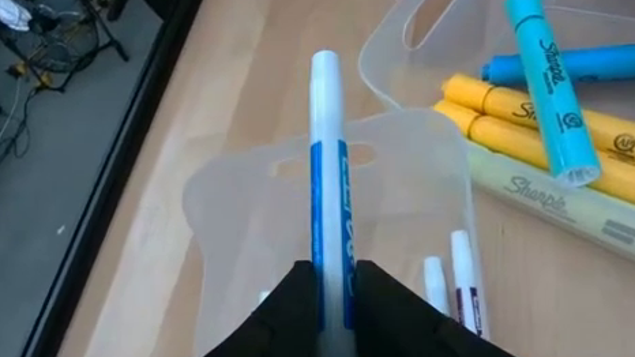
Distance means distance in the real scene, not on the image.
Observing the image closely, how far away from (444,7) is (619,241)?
0.538 feet

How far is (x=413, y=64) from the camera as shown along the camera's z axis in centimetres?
24.9

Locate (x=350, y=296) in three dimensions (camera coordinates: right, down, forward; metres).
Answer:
(0.007, 0.026, 0.097)

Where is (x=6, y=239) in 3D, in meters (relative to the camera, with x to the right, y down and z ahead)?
(-1.748, 0.338, 2.356)

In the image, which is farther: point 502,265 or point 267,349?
point 502,265

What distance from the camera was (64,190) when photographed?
2.30 metres

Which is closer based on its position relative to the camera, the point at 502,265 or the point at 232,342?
the point at 232,342

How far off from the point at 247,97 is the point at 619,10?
0.26m

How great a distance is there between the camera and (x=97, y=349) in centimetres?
31.5

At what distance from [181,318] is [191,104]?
20.0 cm

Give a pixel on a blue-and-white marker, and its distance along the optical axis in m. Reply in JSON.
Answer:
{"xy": [324, 217], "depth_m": 0.108}

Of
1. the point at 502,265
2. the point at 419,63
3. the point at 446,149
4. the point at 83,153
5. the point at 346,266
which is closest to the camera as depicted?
the point at 346,266

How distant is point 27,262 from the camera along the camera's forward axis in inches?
84.44

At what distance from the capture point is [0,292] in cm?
213.4

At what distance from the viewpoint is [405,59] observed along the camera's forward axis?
242 mm

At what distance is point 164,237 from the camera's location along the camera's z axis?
340 mm

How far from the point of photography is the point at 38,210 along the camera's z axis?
2328 mm

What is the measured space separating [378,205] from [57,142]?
281.5cm
